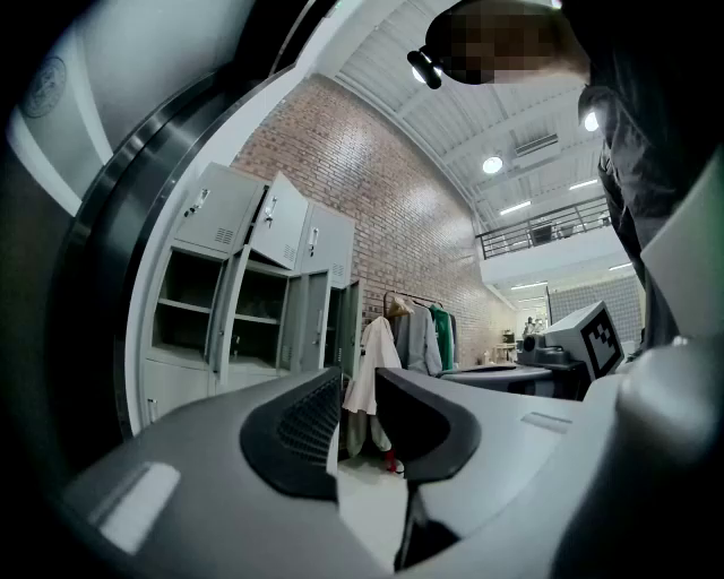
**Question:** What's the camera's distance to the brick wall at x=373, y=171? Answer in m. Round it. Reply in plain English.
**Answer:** Its depth is about 2.1 meters.

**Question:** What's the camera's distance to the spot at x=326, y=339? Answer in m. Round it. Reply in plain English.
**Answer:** Its depth is about 0.9 meters.

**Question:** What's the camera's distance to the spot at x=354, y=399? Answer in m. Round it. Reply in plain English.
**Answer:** Its depth is about 1.1 meters.

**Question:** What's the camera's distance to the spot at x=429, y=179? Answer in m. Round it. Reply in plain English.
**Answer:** Its depth is about 3.3 meters.

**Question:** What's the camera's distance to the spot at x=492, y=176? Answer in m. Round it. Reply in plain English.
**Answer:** Its depth is about 3.8 meters.

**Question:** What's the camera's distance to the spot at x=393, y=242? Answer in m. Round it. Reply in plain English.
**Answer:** Its depth is about 2.1 meters.

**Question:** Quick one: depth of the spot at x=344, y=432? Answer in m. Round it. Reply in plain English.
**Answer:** Somewhere near 1.2 meters.

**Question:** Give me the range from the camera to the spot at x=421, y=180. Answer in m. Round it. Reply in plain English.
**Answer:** Roughly 3.0 meters.

